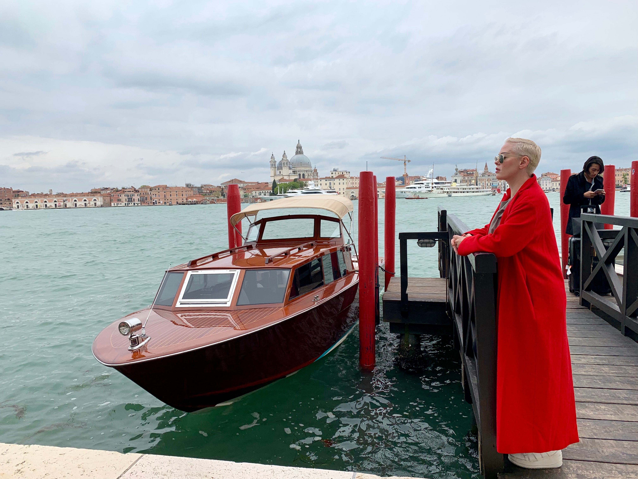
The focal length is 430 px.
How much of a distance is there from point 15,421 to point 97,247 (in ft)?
83.7

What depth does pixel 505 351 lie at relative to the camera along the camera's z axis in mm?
2555

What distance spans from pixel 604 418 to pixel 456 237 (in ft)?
6.20

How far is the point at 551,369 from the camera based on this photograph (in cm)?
248

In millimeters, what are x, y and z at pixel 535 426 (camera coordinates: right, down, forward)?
(1295, 1114, 2555)

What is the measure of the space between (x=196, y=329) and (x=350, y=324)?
4.00 metres

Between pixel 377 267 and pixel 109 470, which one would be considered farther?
pixel 377 267

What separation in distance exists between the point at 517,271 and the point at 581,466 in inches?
58.3

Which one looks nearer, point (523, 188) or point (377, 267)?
point (523, 188)

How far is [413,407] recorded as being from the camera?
610cm

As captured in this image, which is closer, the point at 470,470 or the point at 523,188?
the point at 523,188

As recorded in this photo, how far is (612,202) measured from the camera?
422 inches

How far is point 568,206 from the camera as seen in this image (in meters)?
11.7

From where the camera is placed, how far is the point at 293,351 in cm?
628

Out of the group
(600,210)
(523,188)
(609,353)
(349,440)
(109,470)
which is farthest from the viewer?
(600,210)

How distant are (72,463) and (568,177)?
890 centimetres

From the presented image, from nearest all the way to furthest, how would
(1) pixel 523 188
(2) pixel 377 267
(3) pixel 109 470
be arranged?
(1) pixel 523 188
(3) pixel 109 470
(2) pixel 377 267

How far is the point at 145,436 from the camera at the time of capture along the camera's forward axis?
5.73 metres

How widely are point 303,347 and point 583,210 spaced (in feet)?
16.7

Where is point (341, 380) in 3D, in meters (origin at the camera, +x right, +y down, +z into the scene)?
(0.38, 2.32, 7.05)

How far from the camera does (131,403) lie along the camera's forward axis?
22.0ft

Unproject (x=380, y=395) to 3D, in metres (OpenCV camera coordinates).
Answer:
(0.95, 2.37, 6.52)

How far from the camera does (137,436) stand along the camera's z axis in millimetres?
5762
